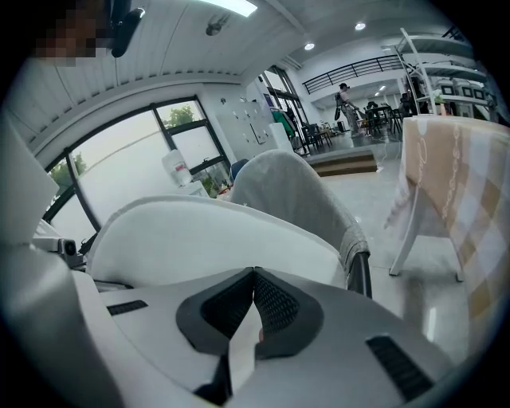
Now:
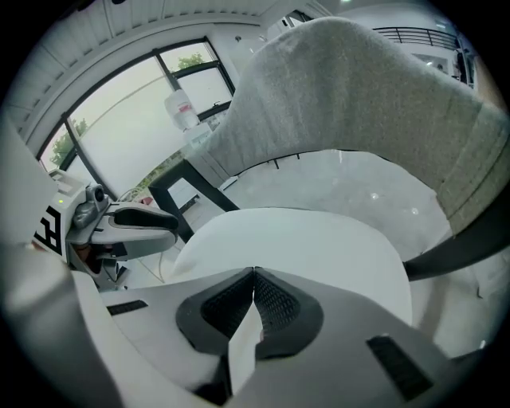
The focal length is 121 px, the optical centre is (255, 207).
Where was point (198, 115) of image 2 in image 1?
[190, 171]
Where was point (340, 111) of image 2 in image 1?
[291, 213]
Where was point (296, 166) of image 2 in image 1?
hidden
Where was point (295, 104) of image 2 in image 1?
[268, 206]
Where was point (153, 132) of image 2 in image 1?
[149, 184]
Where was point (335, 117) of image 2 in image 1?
[289, 215]
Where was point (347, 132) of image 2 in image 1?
[296, 223]
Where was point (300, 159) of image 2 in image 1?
hidden
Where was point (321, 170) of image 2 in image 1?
hidden
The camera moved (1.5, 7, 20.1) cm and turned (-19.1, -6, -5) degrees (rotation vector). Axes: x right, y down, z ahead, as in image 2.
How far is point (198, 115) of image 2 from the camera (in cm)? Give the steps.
Match in image 1: (190, 171)
Lens distortion: too large to triangulate
Depth by eye ≈ 152.0 cm
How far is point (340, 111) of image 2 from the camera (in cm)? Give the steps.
Match in image 1: (291, 213)
Lens distortion: too large to triangulate
Depth by eye ≈ 14.4 cm
